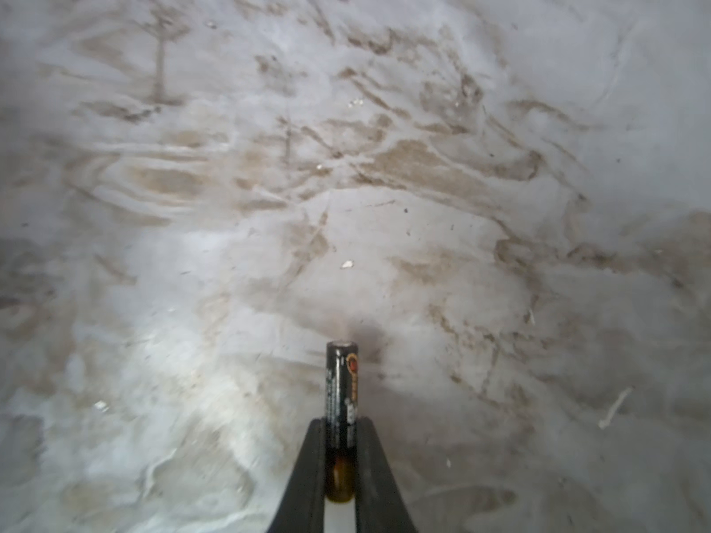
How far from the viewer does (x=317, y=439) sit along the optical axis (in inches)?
3.22

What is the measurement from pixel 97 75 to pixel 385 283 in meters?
0.13

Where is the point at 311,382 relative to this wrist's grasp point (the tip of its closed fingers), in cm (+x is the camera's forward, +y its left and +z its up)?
(1.4, 1.0, 1.0)

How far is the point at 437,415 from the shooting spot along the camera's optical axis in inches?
4.38

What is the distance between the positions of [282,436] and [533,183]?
13.0 centimetres

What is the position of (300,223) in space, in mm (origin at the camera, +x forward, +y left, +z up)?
(112, 21, 15)

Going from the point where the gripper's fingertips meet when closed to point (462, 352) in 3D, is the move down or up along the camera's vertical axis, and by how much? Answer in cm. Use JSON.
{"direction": "up", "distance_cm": 2.0}

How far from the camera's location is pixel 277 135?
113mm

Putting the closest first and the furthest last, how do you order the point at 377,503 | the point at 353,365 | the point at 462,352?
the point at 377,503 → the point at 353,365 → the point at 462,352

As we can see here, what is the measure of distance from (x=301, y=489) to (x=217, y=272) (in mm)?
72

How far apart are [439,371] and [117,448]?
0.12m

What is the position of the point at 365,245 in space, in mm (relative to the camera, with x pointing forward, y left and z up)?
(113, -3, 7)

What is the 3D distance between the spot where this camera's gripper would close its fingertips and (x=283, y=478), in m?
0.03

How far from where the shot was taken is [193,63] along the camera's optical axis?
11.2 cm

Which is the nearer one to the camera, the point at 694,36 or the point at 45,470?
the point at 45,470

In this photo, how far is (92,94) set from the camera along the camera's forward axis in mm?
109

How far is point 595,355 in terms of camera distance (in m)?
0.12

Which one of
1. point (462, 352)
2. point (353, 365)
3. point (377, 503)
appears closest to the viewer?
point (377, 503)

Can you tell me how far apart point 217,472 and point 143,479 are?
26 millimetres

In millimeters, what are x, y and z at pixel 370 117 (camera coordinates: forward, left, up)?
(116, -5, 54)

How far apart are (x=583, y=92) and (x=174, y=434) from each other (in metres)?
0.20

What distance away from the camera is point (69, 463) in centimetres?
10.1

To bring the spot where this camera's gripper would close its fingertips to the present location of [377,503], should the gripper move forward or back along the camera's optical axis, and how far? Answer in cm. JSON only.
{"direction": "back", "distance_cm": 3.2}

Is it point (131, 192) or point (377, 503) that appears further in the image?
point (131, 192)

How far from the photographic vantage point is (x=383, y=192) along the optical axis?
0.12 metres

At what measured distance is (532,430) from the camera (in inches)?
4.47

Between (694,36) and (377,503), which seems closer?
(377,503)
